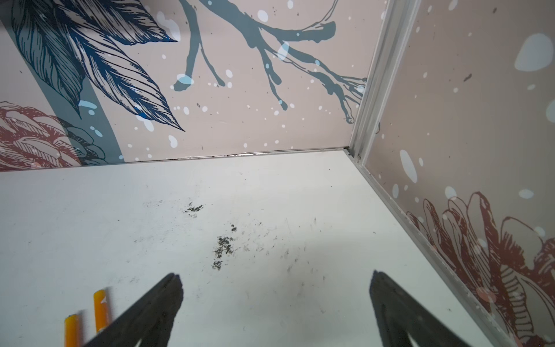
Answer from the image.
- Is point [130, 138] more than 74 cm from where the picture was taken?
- no
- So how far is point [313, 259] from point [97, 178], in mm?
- 419 mm or so.
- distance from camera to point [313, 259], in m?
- Estimated at 0.267 m.
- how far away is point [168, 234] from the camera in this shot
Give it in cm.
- The camera is 28.7 cm from point [168, 234].
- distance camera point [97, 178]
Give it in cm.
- Depth: 37.2 cm.
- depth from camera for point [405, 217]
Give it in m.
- The camera is 0.390 m from point [405, 217].
